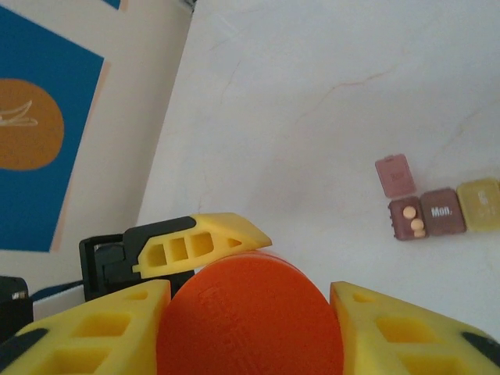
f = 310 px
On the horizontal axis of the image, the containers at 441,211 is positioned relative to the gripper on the right.
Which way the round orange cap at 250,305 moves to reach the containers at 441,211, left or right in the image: right.
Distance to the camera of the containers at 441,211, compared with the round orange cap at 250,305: farther.
